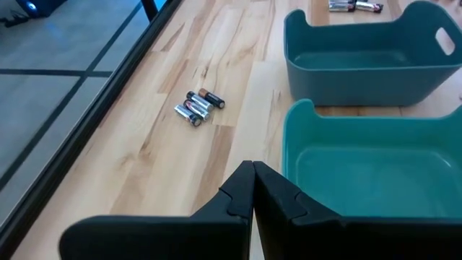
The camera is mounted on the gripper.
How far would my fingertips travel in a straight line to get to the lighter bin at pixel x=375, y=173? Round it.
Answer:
21 cm
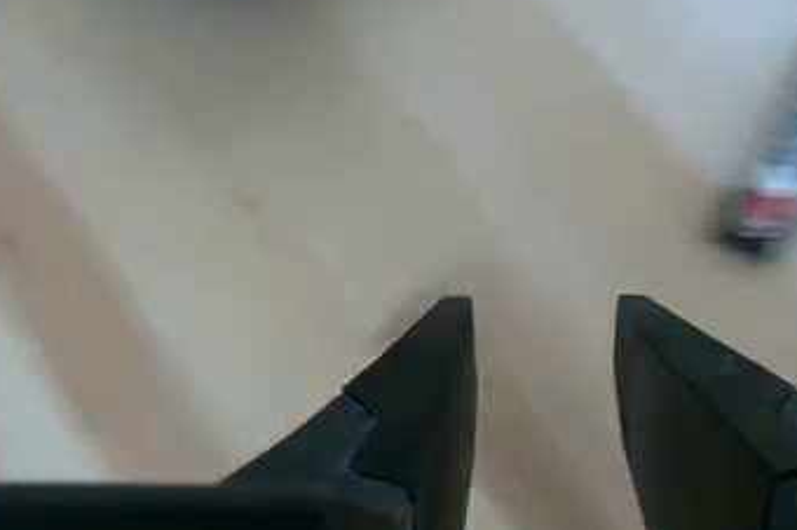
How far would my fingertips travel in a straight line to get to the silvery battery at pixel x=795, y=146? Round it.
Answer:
9 cm
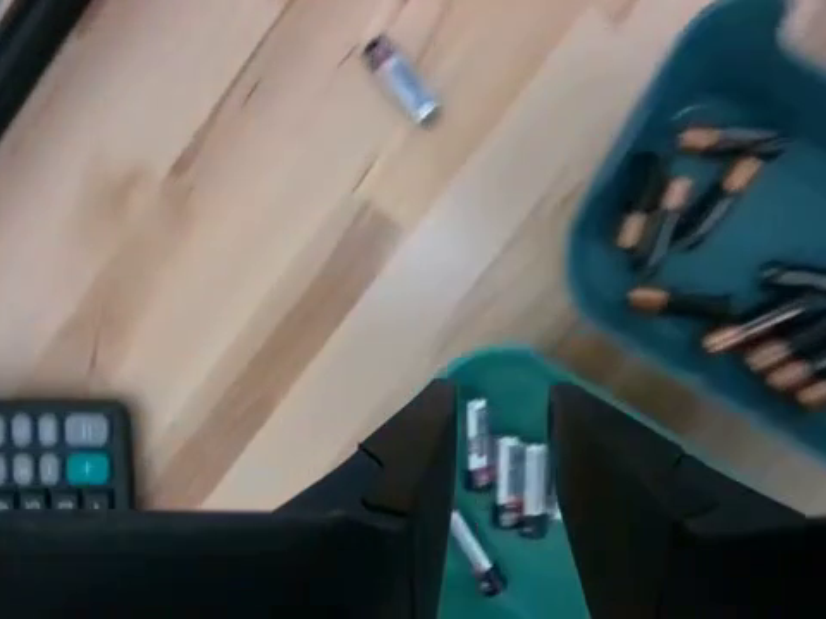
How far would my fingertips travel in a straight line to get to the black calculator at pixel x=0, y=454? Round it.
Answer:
33 cm
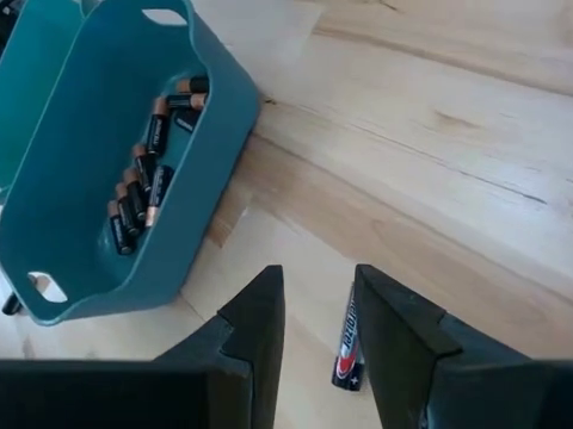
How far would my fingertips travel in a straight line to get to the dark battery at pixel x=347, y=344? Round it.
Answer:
8 cm
